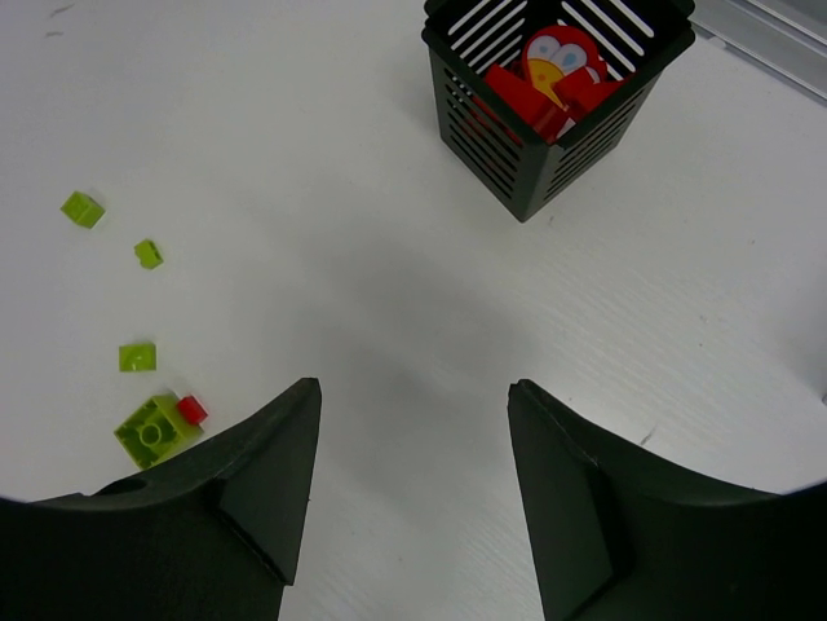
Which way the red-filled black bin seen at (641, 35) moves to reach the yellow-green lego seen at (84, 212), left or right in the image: left.
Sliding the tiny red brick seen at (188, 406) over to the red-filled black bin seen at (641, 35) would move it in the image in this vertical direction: up.
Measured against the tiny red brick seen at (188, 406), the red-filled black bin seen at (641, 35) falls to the right in the image.
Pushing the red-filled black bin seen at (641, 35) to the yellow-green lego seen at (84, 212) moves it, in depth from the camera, farther
